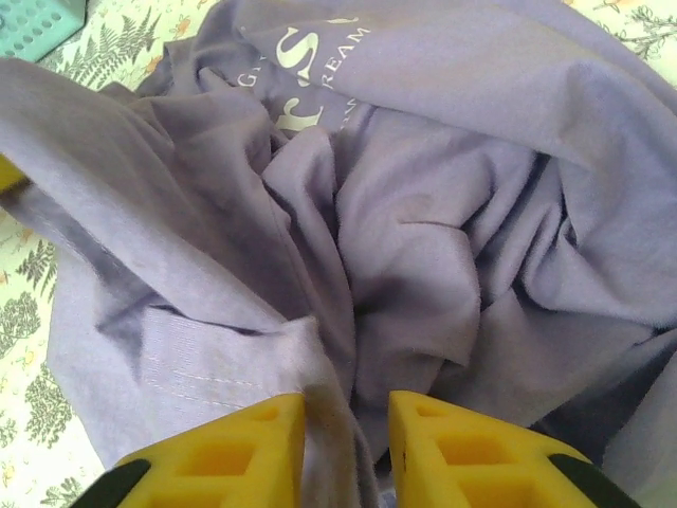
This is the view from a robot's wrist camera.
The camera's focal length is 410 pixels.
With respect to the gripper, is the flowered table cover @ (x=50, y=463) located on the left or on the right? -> left
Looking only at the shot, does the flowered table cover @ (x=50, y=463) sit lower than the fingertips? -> yes
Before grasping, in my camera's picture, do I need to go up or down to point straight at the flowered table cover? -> down
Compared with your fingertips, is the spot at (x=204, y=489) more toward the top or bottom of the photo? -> bottom
